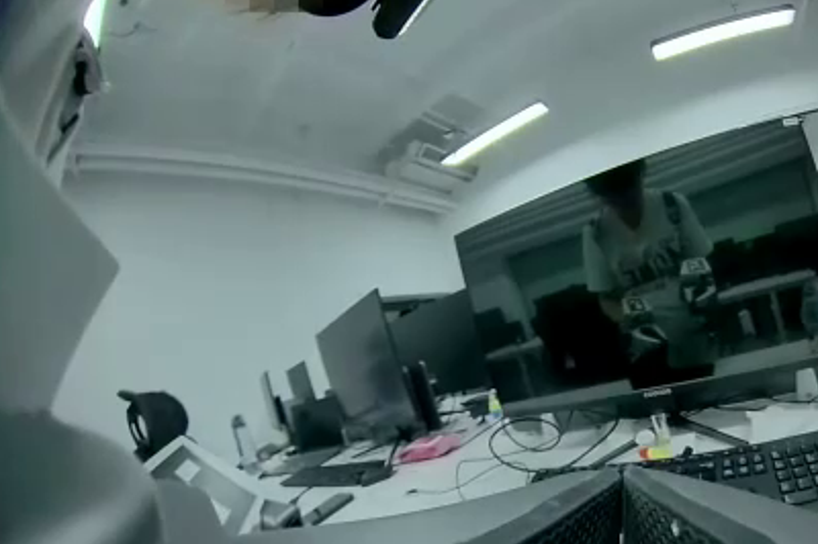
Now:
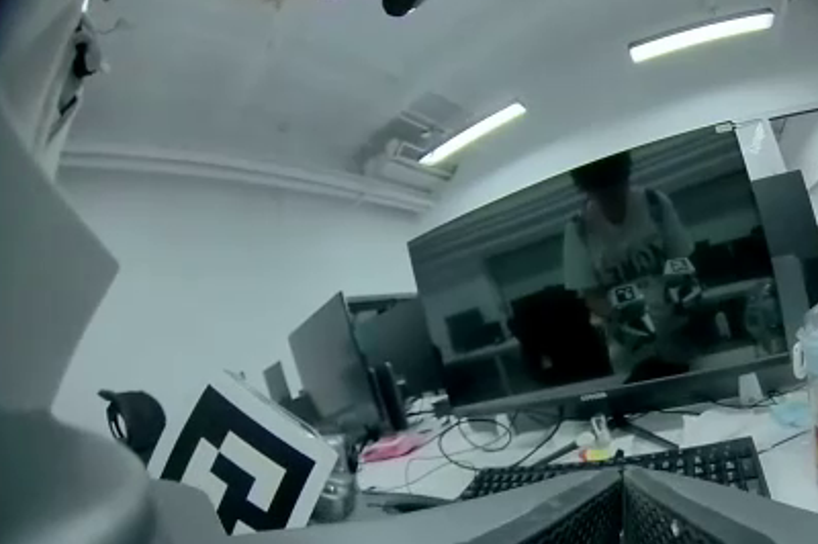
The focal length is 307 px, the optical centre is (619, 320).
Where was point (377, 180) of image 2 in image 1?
[398, 182]
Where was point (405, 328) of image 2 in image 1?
[437, 327]
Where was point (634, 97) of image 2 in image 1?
[659, 95]
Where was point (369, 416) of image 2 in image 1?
[400, 416]
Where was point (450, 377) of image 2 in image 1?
[502, 374]
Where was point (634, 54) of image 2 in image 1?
[657, 52]
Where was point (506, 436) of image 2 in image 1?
[554, 435]
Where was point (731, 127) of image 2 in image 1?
[796, 122]
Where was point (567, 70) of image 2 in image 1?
[588, 70]
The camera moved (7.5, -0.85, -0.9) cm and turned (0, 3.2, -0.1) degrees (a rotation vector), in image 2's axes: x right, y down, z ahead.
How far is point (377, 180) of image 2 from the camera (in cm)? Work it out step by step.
Match in image 1: (398, 182)
Lens distortion: too large to triangulate
Depth by eye ≈ 271.0 cm
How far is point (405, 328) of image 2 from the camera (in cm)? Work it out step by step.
Match in image 1: (437, 327)
Lens distortion: too large to triangulate
Depth by eye ≈ 106.9 cm
